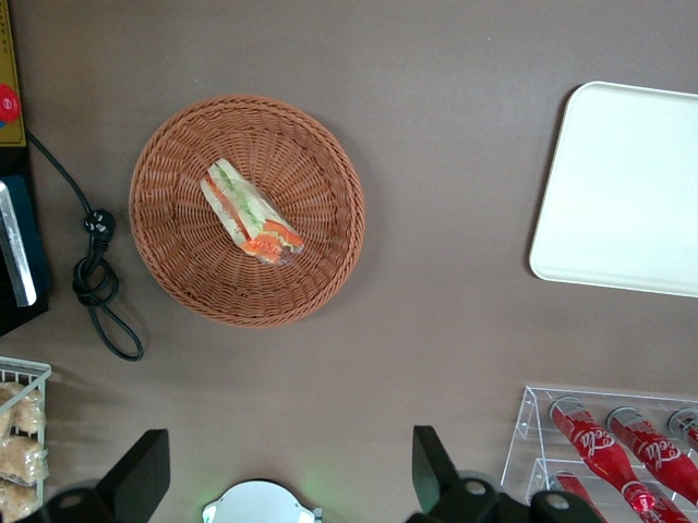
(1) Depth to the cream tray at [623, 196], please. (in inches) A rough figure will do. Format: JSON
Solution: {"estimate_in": 23}
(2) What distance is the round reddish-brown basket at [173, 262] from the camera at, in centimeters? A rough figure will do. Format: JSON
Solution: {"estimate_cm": 56}
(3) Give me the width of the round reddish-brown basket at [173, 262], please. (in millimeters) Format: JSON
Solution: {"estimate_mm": 293}
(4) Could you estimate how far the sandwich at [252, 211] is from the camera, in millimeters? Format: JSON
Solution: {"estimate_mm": 473}
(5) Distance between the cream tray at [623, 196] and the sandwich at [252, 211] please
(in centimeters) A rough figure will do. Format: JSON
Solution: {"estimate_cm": 49}
